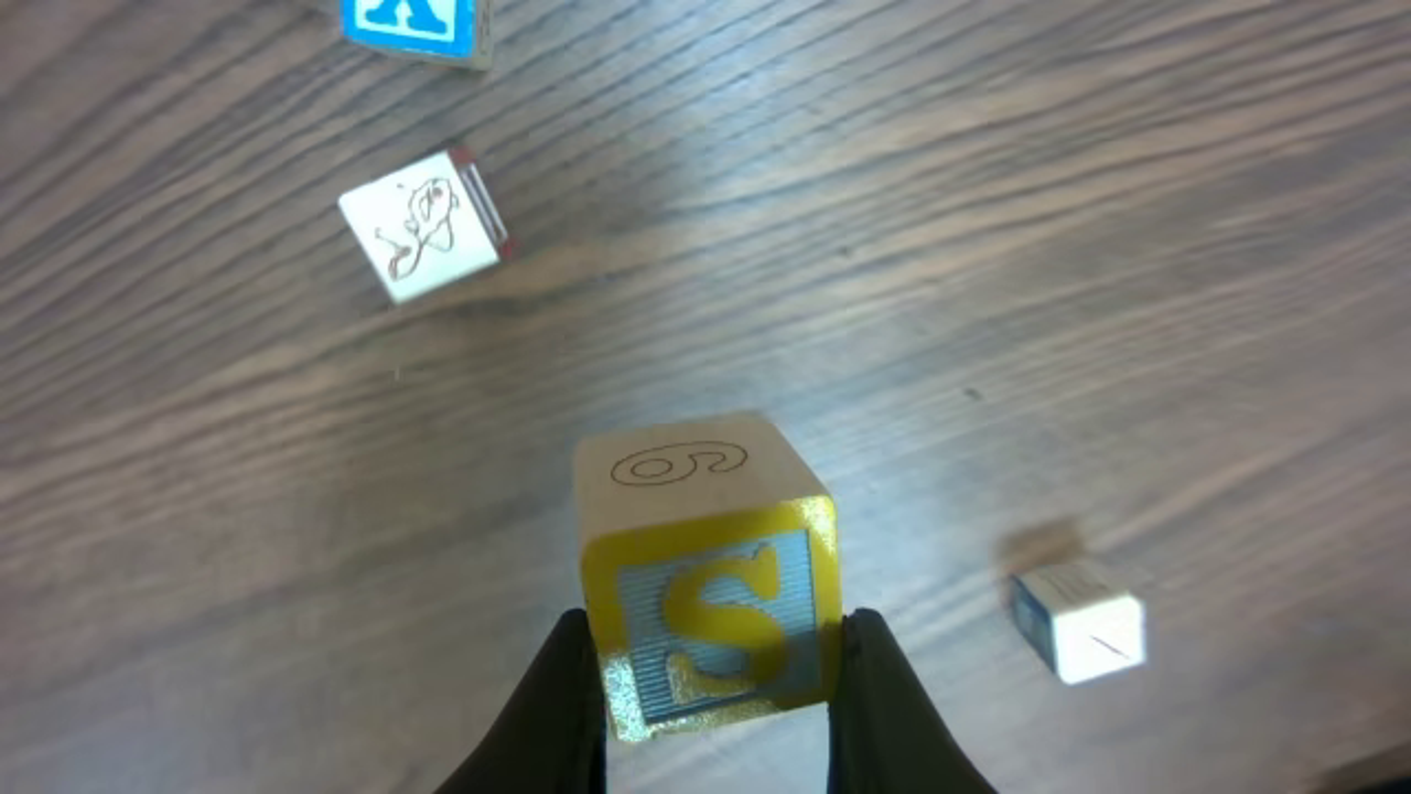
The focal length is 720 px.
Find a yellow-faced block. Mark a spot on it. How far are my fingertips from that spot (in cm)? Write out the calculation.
Where the fingertips would meet: at (700, 652), depth: about 9.5 cm
Yellow-faced block: at (708, 519), depth: about 8.1 cm
Ahead = object depth - fingertip depth = 8.1 - 9.5 = -1.4 cm
Right of the fingertips: about 0.1 cm
Down from the fingertips: about -2.0 cm
Total distance = sqrt(ahead^2 + right^2 + down^2) = sqrt((-1.4)^2 + 0.1^2 + (-2.0)^2) = 2.4 cm
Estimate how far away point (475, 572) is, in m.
0.252
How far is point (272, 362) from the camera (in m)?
0.221
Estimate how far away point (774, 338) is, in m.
0.235
